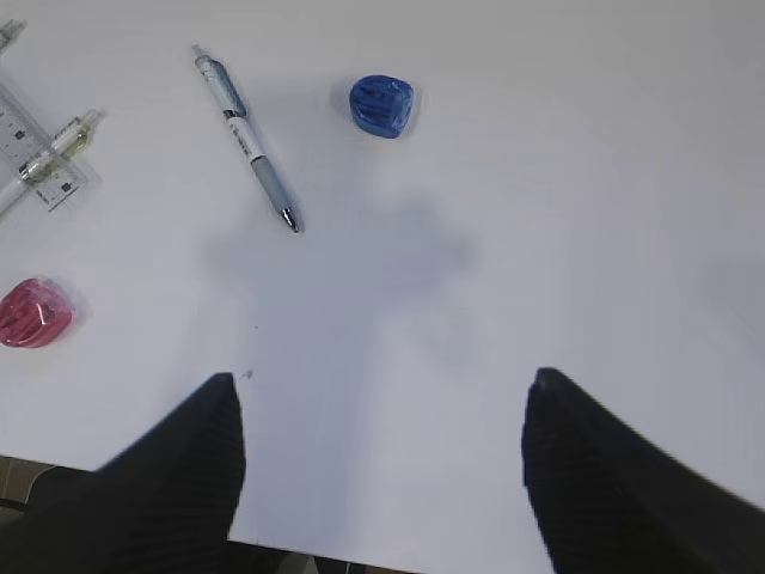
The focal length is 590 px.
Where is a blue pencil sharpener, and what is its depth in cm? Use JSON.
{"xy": [380, 98], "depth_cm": 38.8}
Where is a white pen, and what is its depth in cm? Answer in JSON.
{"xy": [213, 72], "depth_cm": 39.8}
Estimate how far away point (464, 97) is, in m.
0.402
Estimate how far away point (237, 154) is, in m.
0.397
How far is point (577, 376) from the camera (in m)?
0.368
